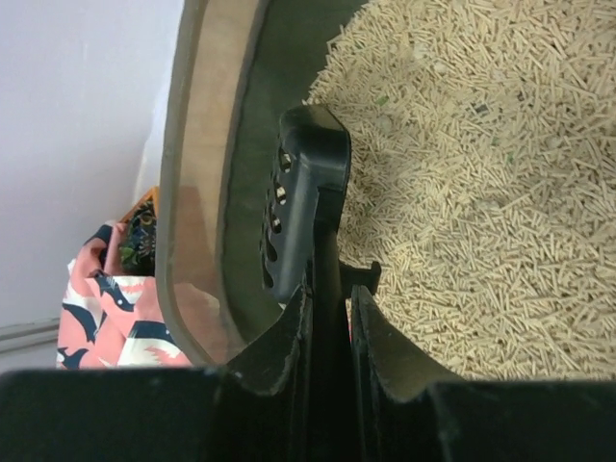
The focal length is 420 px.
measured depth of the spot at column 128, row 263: 45.0 cm
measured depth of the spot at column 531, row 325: 17.8 cm
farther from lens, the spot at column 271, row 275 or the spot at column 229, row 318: the spot at column 229, row 318
